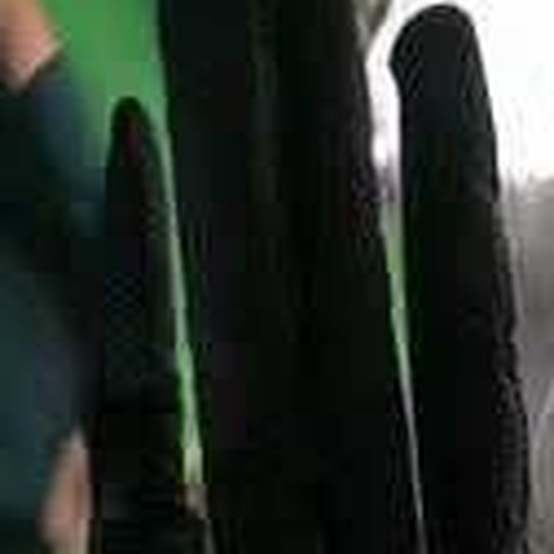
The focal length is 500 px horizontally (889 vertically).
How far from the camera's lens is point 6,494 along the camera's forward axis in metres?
0.749

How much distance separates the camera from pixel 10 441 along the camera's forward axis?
74.2 centimetres

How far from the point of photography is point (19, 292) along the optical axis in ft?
2.427

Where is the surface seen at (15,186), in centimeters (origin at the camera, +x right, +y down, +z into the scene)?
(-37.9, -7.2, 76.5)

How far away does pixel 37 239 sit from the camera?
772 millimetres

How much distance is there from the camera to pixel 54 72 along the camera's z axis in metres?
0.791

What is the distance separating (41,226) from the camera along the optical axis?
778mm

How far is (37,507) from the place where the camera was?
2.544 ft

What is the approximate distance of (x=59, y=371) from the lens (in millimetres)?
772

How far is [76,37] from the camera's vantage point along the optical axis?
113.1cm
